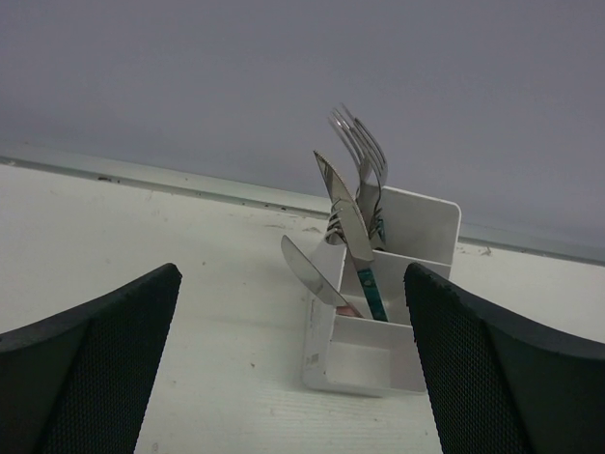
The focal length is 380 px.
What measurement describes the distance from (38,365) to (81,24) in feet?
0.992

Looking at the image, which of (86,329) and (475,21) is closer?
(86,329)

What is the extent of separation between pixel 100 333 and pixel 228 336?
26.5 centimetres

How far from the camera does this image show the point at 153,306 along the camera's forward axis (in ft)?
0.427

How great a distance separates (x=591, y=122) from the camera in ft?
1.117

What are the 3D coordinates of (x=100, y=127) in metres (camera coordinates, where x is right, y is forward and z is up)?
(-0.205, 0.383, 0.101)

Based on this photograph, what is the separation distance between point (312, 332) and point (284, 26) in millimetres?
255

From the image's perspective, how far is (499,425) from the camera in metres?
0.074

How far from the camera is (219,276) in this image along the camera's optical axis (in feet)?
1.234

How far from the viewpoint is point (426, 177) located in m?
0.425

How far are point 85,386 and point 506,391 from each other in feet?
0.312

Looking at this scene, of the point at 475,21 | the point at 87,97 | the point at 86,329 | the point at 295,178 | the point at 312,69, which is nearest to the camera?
the point at 86,329

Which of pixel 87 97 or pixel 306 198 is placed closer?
pixel 87 97

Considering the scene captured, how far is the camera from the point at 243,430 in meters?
0.321

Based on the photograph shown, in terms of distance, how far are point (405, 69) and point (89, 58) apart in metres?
0.263

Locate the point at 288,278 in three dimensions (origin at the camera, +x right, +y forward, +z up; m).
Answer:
(-0.014, 0.393, -0.054)

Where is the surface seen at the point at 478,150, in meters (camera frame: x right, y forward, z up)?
(0.180, 0.382, 0.079)

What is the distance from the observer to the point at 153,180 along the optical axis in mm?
411

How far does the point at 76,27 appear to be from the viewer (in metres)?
0.290

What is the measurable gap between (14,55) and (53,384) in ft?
1.143

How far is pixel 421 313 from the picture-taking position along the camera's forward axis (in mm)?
129

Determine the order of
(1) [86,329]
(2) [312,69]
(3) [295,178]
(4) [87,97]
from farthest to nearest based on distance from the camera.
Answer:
(3) [295,178] → (4) [87,97] → (2) [312,69] → (1) [86,329]

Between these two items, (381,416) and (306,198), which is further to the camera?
(306,198)
